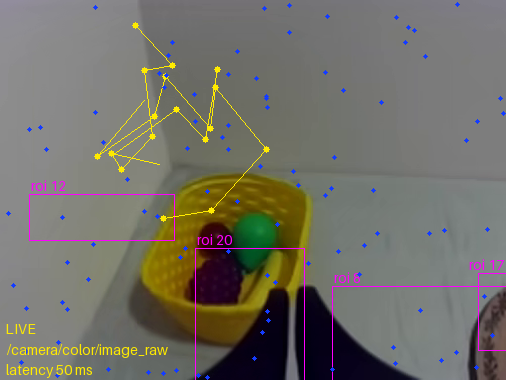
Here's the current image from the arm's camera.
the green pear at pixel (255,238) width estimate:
3 in
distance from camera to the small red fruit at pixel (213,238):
22 in
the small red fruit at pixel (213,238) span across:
2 in
